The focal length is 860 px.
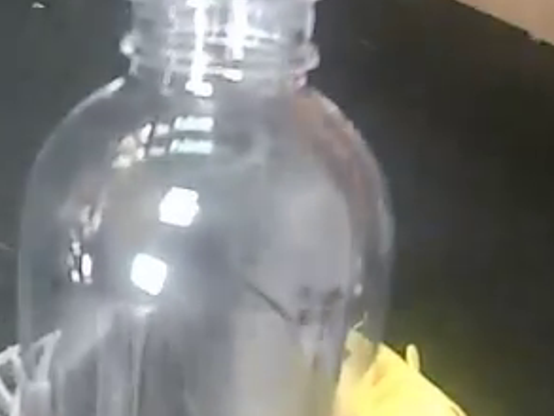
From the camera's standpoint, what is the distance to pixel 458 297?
164 mm

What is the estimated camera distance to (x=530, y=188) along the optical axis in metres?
0.163

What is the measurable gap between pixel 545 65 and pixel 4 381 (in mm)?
110

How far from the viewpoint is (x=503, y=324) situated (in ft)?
0.540

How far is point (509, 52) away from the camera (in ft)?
0.532

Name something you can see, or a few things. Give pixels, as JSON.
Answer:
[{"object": "clear bottle", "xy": [205, 231]}]

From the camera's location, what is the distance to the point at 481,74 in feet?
0.532

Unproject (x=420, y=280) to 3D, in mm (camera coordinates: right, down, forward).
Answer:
(27, 14, 164)

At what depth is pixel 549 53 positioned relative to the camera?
6.40 inches

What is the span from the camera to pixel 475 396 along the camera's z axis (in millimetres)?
166

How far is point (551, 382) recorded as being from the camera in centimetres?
16.5

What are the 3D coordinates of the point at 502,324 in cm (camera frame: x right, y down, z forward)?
(4.1, 2.2, 16.5)
